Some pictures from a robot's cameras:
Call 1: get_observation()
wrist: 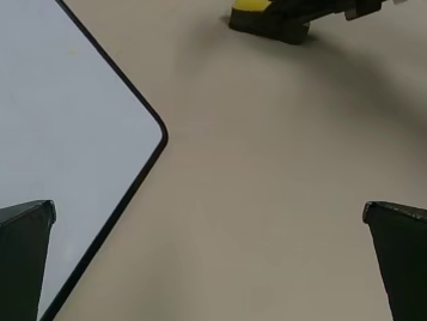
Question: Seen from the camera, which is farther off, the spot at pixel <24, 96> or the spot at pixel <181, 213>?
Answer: spot at pixel <181, 213>

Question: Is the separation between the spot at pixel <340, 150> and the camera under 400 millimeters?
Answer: Yes

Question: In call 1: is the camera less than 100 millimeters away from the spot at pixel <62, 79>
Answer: No

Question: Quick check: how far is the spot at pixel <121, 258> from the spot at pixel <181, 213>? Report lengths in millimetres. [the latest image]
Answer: 45

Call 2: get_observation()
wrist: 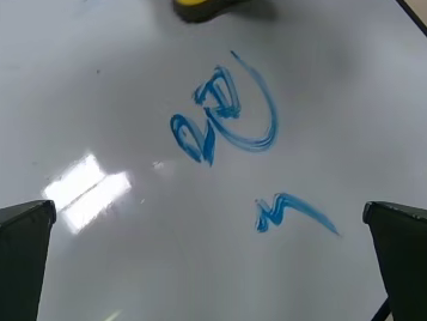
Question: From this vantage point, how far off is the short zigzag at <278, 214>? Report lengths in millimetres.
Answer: 188

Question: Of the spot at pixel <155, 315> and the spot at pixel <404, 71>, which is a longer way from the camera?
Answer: spot at pixel <404, 71>

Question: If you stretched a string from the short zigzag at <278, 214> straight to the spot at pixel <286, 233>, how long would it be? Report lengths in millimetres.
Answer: 8

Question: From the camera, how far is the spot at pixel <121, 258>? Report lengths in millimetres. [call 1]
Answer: 218

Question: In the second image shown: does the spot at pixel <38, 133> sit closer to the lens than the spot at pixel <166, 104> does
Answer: Yes

